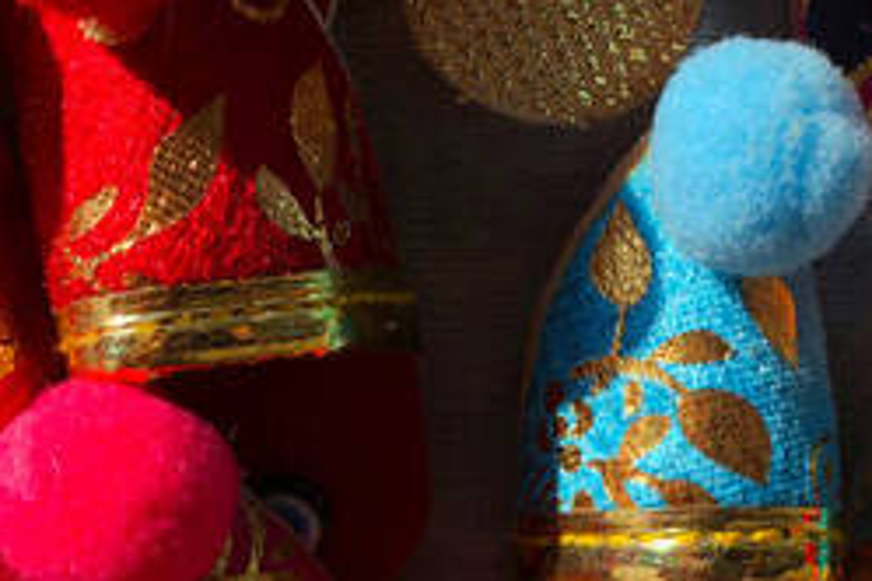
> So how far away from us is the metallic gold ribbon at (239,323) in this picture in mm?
172
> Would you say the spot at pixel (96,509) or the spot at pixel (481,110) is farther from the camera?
spot at pixel (481,110)
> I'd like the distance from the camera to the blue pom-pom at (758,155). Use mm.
172
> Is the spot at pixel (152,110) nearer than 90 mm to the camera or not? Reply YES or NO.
NO
